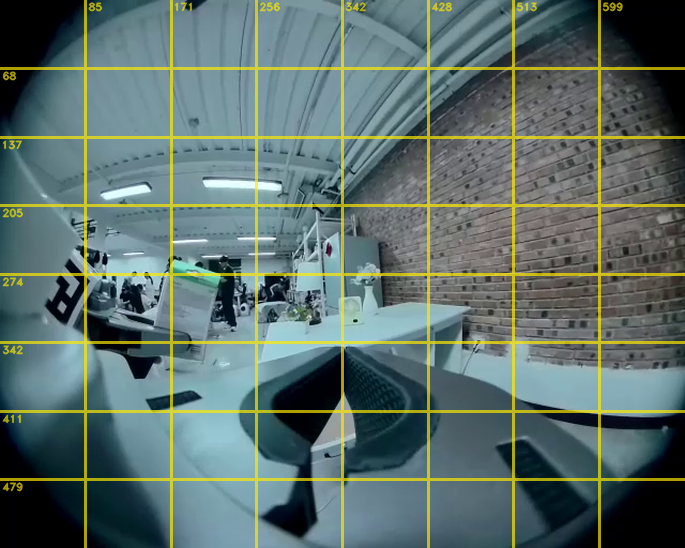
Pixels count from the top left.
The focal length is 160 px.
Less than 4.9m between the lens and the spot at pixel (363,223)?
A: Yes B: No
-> A
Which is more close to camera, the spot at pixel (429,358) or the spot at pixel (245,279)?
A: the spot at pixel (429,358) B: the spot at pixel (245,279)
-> A
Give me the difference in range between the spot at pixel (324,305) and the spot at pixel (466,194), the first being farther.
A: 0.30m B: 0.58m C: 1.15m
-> C
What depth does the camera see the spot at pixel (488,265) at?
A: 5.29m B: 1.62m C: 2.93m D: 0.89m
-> D
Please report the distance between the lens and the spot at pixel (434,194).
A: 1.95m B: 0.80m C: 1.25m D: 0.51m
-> C
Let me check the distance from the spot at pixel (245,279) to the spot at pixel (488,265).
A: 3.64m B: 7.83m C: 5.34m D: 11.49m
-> C
